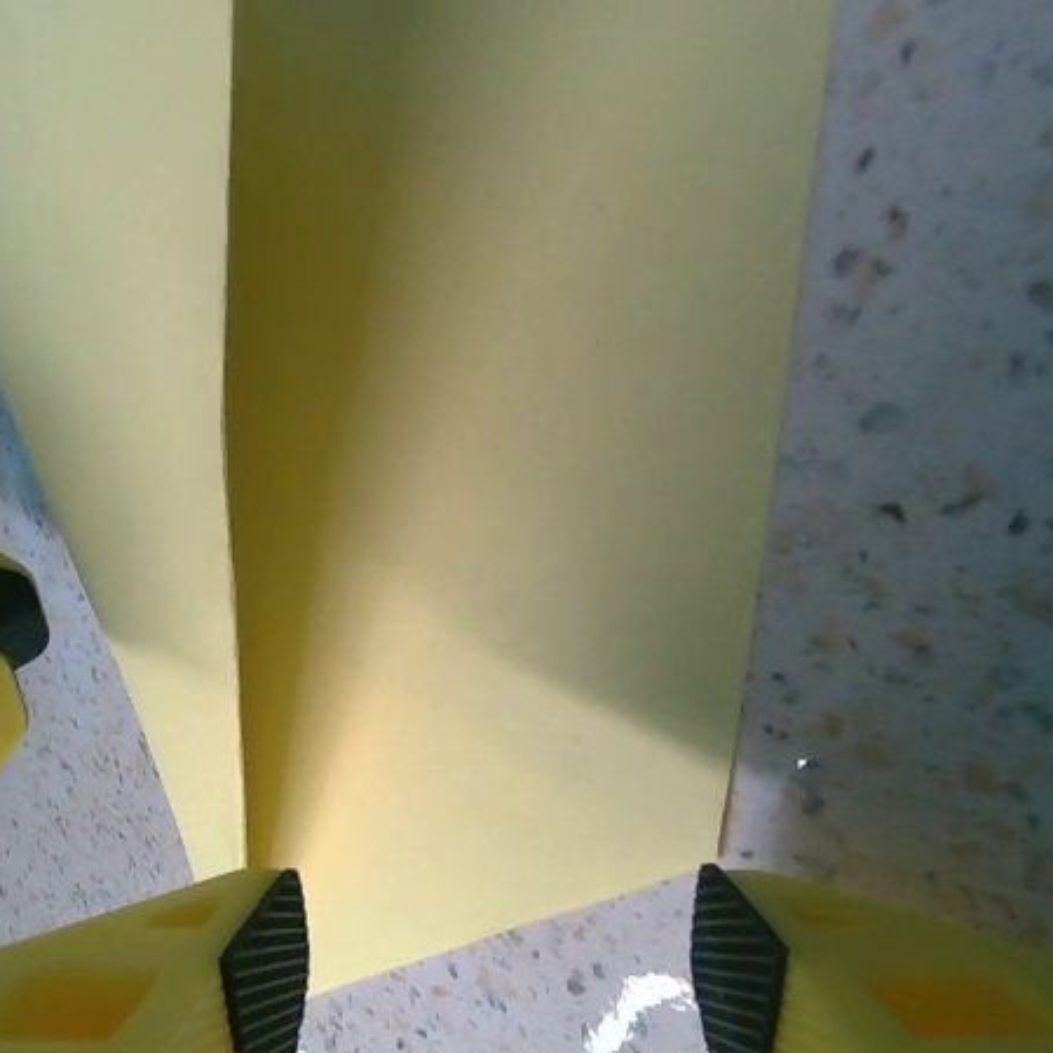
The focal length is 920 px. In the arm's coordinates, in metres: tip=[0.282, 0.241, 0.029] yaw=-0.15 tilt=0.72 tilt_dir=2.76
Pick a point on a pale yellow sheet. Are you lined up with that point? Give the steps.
Pale yellow sheet: at (521, 216)
Where the gripper would land if lowered straight down: (625, 816)
Gap right in the image ≈ -0.014 m
Gap up in the image ≈ 0.068 m
Image right, in the arm's axes = (cos(yaw), sin(yaw)) = (cos(-0.15), sin(-0.15)) = (0.989, -0.149)
Image up, in the arm's axes = (-sin(yaw), cos(yaw)) = (0.149, 0.989)
Move = gap right · image right + gap up · image up = -0.014 · (0.989, -0.149) + 0.068 · (0.149, 0.989) = (-0.004, 0.069) m
New position = tip + move = (0.282, 0.241) + (-0.004, 0.069) = (0.278, 0.310) m
Distance to move = √((-0.004)² + 0.069²) = 0.069 m
Lined up (within 0.02 m)? 0.069 ≥ 0.02, so no
